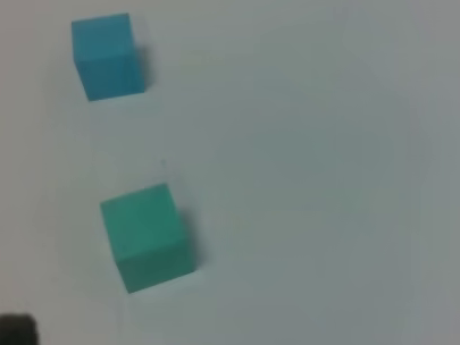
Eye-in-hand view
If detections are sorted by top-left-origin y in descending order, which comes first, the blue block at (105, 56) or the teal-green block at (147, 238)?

the teal-green block

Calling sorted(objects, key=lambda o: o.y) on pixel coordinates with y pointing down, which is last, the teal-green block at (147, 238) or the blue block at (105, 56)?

the teal-green block

